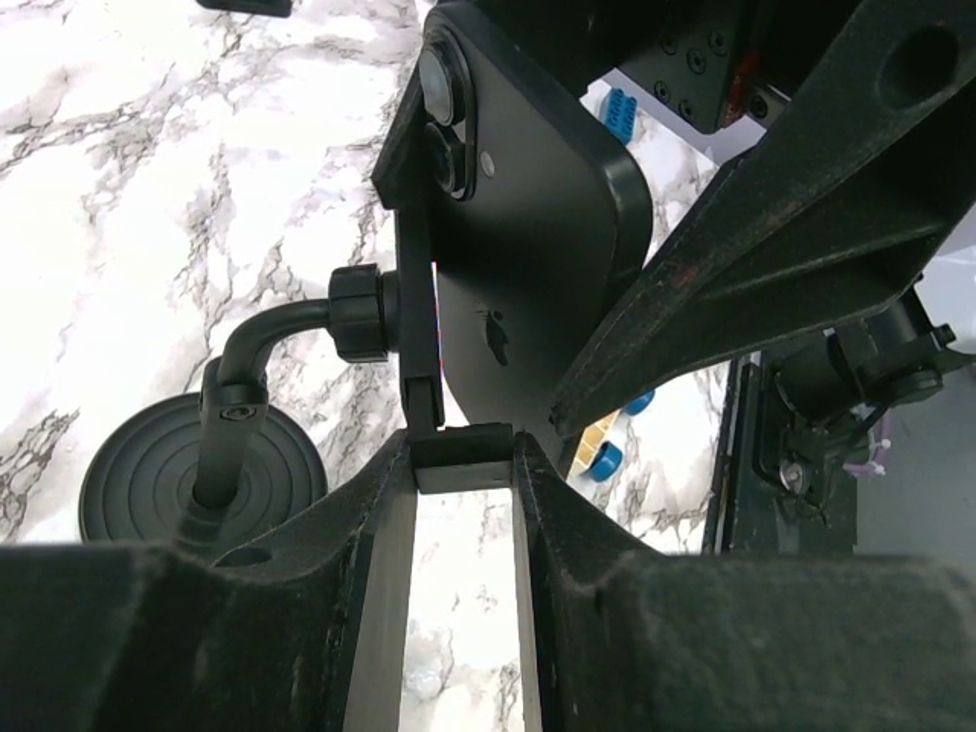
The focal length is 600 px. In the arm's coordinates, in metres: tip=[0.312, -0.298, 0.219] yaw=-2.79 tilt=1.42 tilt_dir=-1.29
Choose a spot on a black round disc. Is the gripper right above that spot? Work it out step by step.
Black round disc: pixel (138, 488)
Spot straight below the gripper: (466, 448)
Error right in the image ≈ -0.093 m
Error up in the image ≈ 0.033 m (as if seen from straight overhead; perspective puts the point's pixel below the landing spot)
Image right, in the arm's axes = (cos(yaw), sin(yaw)) = (cos(-2.79), sin(-2.79)) = (-0.939, -0.344)
Image up, in the arm's axes = (-sin(yaw), cos(yaw)) = (0.344, -0.939)
Move = error right * image right + error up * image up = -0.093 * (-0.939, -0.344) + 0.033 * (0.344, -0.939) = (0.099, 0.001) m
New position = tip + move = (0.312, -0.298) + (0.099, 0.001) = (0.411, -0.297) m
Length of the move = sqrt(0.099^2 + 0.001^2) = 0.099 m
Lined up (within 0.02 m)? 0.099 >= 0.02, so no
